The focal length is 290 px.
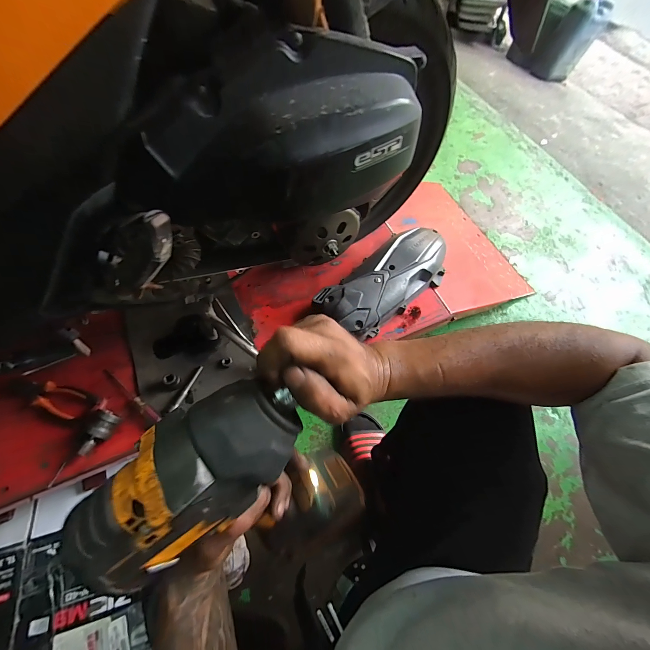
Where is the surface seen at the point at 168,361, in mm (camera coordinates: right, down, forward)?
(-366, 86, 669)

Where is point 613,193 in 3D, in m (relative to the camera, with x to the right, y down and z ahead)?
(1.353, -0.618, 1.343)

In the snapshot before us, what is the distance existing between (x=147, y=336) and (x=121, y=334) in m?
0.058

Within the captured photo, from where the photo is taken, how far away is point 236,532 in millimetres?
217

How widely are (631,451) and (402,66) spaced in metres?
0.413

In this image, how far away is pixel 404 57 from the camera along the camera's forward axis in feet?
1.006

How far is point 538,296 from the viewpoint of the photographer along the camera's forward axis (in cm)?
95.2

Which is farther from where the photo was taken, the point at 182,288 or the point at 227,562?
the point at 227,562

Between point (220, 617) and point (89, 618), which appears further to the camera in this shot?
point (89, 618)

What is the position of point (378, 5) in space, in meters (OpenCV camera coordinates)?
(0.065, -0.384, 0.344)

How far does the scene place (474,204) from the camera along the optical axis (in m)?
1.150

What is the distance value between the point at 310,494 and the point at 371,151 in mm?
373

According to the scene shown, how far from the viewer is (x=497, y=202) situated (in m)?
1.154

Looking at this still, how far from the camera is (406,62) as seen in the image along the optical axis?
0.313 metres

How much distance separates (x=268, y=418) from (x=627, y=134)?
2.731 m

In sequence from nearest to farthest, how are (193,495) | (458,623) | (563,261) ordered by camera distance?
(193,495) < (458,623) < (563,261)

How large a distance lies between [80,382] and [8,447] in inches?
6.48

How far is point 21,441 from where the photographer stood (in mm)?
576

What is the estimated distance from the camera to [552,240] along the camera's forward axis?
1085 mm

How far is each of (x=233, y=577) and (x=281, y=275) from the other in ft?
2.242

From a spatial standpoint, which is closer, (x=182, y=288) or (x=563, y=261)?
(x=182, y=288)

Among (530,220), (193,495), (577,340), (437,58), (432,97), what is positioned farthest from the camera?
(530,220)

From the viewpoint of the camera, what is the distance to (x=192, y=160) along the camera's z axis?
0.289 metres
